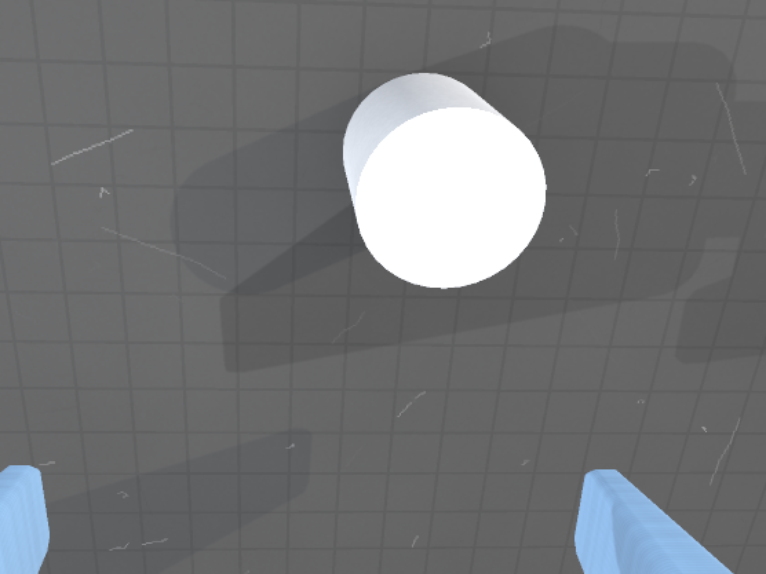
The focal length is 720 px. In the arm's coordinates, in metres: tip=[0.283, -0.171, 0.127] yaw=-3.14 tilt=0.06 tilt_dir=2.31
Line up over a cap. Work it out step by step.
Cap: at (441, 182)
Spot straight below the gripper: (308, 371)
Gap right in the picture: about 0.017 m
Gap up in the picture: about 0.046 m
Picture right, in the arm's axes = (cos(yaw), sin(yaw)) = (cos(-3.14), sin(-3.14)) = (-1.000, -0.002)
Picture up, in the arm's axes = (-sin(yaw), cos(yaw)) = (0.002, -1.000)
Move = gap right * picture right + gap up * picture up = 0.017 * (-1.000, -0.002) + 0.046 * (0.002, -1.000) = (-0.017, -0.046) m
Goal = tip + move = (0.283, -0.171) + (-0.017, -0.046) = (0.266, -0.217) m
Distance to move = sqrt((-0.017)^2 + (-0.046)^2) = 0.049 m
Lined up before the move (within 0.02 m)? 0.049 >= 0.02, so no
